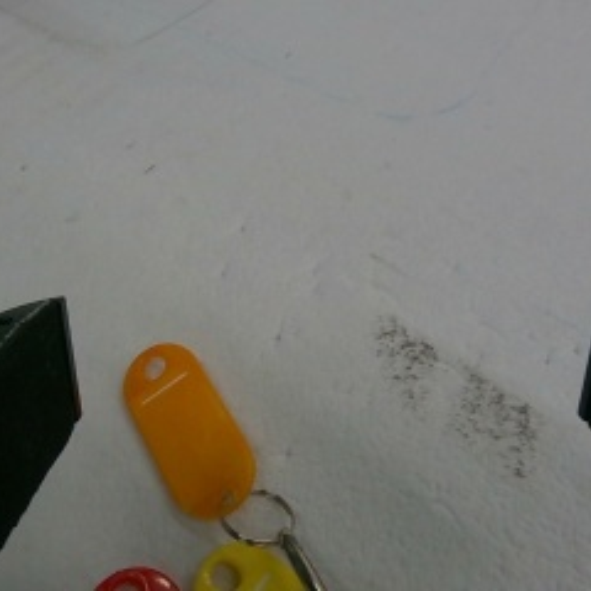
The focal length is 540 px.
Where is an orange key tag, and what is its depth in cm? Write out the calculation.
Location: (185, 424)
Edge pixels: (147, 350), (232, 511)
Span in pixels = √((232 - 147)² + (511 - 350)²) = 182 px
Real span ≈ 4.8 cm
Distance from the camera = focal length · real span / span in pixels = 540 · 4.8 / 182 = 14.2 cm
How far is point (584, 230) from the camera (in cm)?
18.3
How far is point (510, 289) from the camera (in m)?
0.17
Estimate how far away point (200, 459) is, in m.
0.13
